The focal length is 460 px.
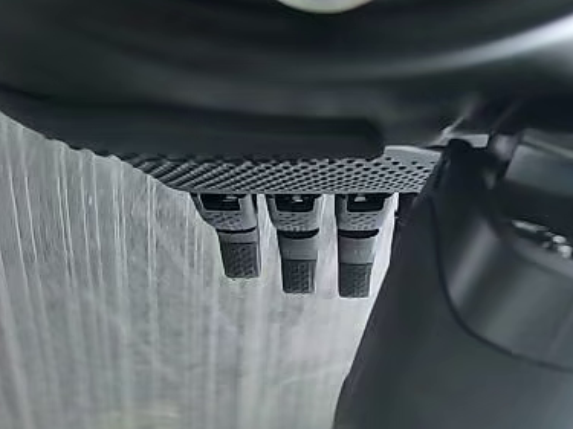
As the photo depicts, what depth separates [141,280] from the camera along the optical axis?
0.700 m

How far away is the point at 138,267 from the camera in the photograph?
0.692 m

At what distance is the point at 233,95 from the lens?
0.060 meters

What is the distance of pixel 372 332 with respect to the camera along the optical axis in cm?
6.8

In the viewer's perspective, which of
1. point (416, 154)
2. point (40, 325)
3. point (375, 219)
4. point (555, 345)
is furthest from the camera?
point (40, 325)

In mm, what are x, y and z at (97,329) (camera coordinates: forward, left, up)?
(688, 272, -168)

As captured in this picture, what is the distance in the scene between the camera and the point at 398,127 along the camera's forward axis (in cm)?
6.2

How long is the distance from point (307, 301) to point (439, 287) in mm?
862

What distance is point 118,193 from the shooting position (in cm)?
64.5

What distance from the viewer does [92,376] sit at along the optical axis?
70.7 centimetres

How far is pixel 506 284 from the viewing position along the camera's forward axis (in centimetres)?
5.5

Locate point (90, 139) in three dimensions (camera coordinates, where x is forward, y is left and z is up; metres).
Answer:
(0.068, 0.026, 0.010)

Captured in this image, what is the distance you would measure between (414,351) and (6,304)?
2.208 feet

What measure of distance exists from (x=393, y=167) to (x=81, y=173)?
591 mm

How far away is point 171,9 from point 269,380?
3.185 ft

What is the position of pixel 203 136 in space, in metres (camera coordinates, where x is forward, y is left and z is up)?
(0.066, 0.011, 0.010)

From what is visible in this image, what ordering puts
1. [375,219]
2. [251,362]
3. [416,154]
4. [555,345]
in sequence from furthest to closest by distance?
[251,362] > [375,219] > [416,154] > [555,345]

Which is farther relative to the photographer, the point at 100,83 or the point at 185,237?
the point at 185,237

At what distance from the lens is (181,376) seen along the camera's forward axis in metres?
0.802

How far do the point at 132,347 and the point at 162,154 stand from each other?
2.363 ft

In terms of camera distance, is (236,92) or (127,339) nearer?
(236,92)

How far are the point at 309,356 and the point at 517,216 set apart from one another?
0.984 metres

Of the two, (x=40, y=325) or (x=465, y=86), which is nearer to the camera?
(x=465, y=86)
